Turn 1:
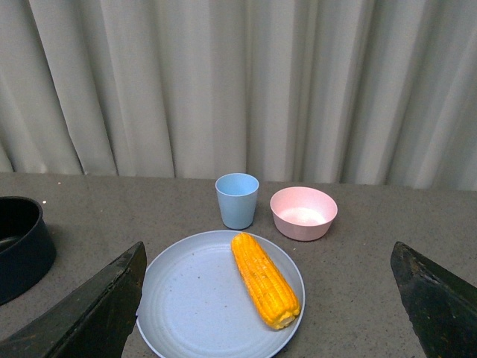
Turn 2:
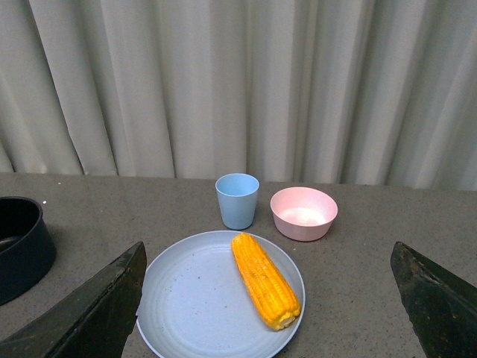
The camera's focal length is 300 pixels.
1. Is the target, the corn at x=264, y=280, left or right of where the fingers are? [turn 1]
right
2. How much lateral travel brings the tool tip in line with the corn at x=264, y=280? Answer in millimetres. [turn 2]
right: 25
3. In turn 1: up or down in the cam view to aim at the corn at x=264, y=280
down
